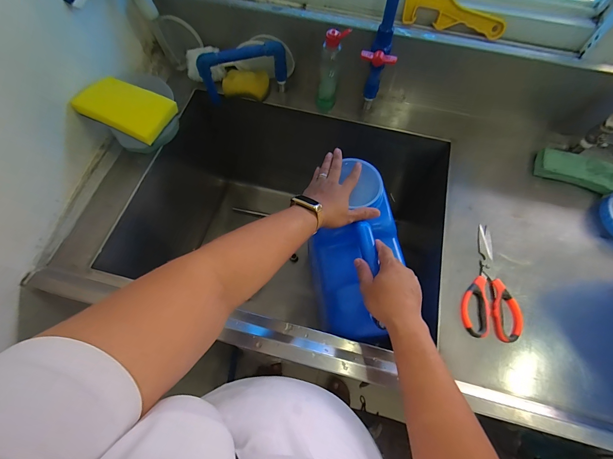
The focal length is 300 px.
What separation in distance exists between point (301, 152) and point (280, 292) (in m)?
0.451

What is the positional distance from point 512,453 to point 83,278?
4.225 feet

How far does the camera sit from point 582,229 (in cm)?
57.8

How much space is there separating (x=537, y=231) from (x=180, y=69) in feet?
2.836

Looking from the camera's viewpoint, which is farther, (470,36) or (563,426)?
(470,36)

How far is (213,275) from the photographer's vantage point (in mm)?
283

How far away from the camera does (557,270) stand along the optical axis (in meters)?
0.535

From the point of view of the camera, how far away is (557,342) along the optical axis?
48.3 cm

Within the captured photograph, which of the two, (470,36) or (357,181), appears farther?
(470,36)

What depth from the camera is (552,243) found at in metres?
0.553

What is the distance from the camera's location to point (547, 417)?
0.430m

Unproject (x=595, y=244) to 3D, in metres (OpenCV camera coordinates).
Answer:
(0.549, 0.028, 0.561)

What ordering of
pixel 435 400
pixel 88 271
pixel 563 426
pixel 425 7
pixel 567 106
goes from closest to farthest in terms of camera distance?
pixel 435 400 → pixel 563 426 → pixel 88 271 → pixel 425 7 → pixel 567 106

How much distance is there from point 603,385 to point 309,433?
48.6 cm

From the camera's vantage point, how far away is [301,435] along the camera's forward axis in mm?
285

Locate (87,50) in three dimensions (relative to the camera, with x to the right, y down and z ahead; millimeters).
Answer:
(-405, -332, 545)

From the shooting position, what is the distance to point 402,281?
1.344ft

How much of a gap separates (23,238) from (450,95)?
3.027 ft

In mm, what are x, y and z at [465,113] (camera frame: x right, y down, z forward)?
(402, -295, 747)

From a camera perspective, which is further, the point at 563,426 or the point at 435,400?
the point at 563,426

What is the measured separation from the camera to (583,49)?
1.901ft

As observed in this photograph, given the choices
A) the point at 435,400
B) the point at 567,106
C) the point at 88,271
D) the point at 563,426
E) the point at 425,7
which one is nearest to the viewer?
the point at 435,400

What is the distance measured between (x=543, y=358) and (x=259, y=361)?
925mm
